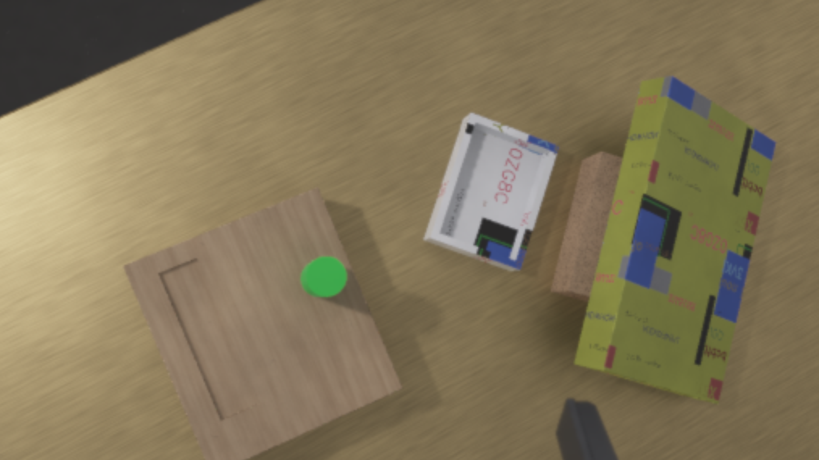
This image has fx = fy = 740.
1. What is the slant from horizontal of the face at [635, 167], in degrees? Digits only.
67
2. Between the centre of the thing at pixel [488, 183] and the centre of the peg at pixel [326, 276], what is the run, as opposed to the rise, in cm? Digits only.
12.8
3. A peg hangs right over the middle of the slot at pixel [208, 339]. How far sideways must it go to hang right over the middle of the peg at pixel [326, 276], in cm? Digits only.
7.1
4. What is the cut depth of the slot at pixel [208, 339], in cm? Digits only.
0.3
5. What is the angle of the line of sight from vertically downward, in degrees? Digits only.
14
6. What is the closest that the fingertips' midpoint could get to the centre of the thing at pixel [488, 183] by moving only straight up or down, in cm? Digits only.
17.5
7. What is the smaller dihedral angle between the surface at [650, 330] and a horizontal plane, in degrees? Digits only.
23
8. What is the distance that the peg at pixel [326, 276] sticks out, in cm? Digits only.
4.1
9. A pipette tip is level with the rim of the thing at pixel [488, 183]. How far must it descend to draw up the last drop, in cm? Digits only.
1.3
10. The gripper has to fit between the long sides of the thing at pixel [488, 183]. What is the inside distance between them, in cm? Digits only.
5.2
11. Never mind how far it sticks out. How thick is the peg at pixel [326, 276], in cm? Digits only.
2.1
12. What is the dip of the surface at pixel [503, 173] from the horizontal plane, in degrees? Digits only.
0
